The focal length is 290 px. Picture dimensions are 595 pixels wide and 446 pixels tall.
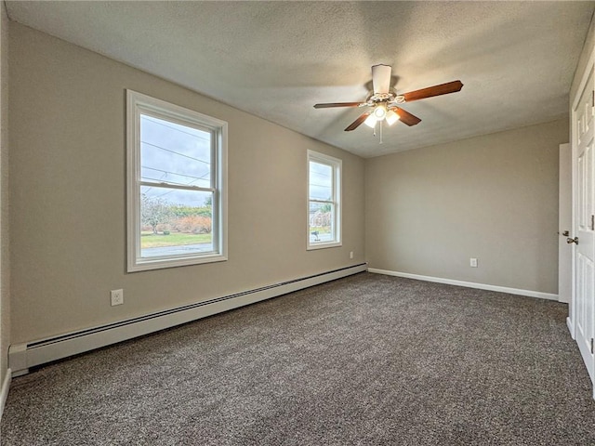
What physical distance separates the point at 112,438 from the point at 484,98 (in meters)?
4.09

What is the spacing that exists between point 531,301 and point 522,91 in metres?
2.54

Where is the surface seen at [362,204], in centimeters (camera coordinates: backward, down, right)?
(-573, -36, 128)

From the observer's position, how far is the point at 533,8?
180 cm

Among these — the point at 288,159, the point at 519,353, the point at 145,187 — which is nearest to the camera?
the point at 519,353

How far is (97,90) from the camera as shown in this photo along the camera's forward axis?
2.36m

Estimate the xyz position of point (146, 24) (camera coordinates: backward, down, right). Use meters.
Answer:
(-1.99, -1.36, -1.03)

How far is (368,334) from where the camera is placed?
2646 mm

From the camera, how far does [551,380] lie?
1.88 metres

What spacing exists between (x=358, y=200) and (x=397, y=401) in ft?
14.0

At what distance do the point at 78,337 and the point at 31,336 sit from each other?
10.9 inches

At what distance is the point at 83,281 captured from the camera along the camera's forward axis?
2.29 meters

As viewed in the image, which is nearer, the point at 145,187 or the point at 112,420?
the point at 112,420

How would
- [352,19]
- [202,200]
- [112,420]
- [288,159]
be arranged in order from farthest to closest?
[288,159], [202,200], [352,19], [112,420]

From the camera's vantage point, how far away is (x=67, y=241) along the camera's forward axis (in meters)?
2.21

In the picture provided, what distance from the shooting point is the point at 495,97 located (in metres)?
3.05

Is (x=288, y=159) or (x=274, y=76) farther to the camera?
(x=288, y=159)

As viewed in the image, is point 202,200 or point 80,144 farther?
point 202,200

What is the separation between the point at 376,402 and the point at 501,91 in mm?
3115

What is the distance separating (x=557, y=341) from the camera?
2480 millimetres

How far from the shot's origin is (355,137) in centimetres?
443

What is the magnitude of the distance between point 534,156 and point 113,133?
499 centimetres

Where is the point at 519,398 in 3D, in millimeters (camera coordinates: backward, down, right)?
(-1699, 1025, 1297)
